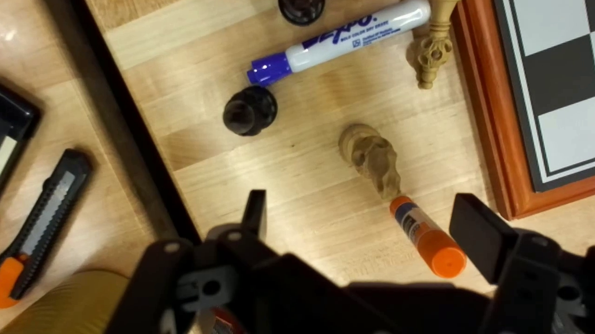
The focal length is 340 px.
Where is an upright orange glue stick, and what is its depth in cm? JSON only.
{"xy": [428, 236], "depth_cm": 18.7}
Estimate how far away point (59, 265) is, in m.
0.279
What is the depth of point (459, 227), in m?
0.153
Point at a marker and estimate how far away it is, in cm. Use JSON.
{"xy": [344, 42], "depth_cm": 21.5}
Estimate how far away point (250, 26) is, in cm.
23.1
